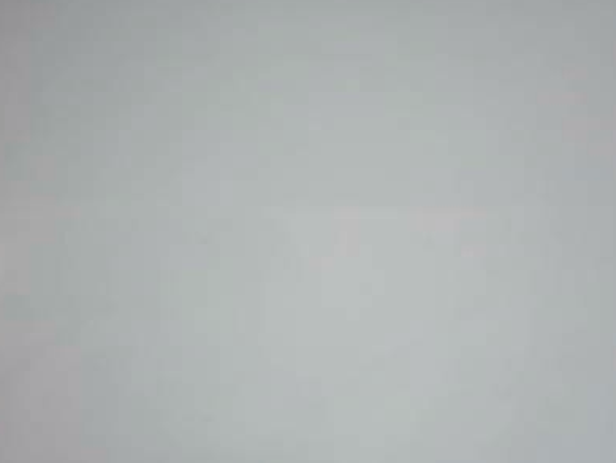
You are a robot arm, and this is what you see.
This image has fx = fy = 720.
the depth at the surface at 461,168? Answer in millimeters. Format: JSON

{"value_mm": 350}

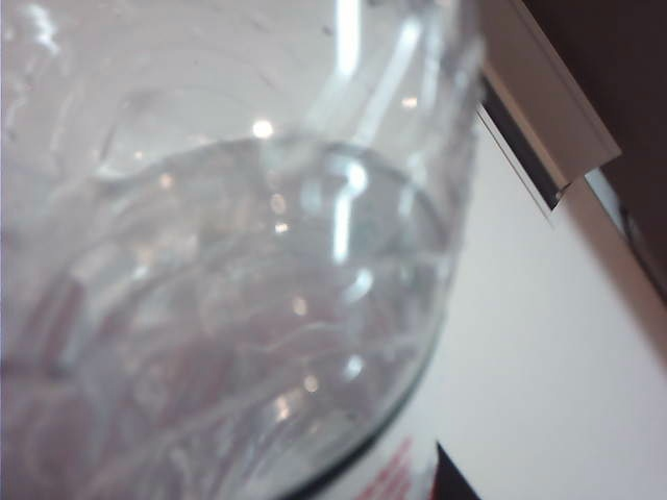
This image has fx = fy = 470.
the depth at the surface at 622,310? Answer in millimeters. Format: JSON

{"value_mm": 451}

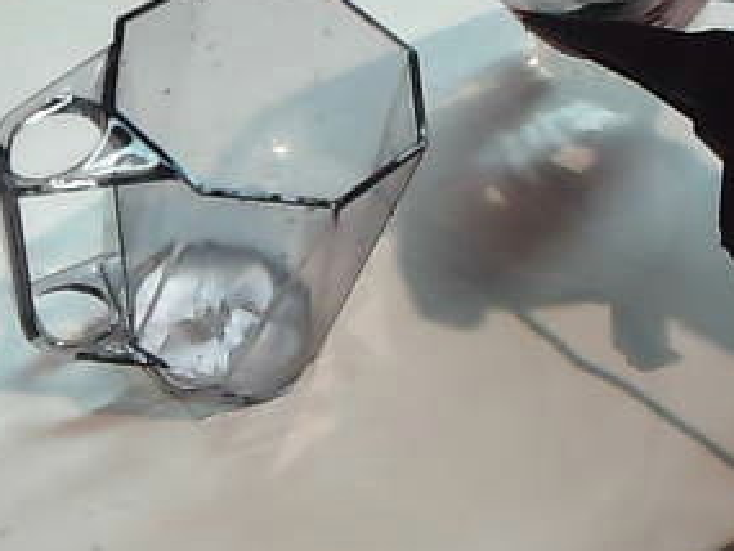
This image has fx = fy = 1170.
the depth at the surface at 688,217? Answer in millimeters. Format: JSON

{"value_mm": 431}

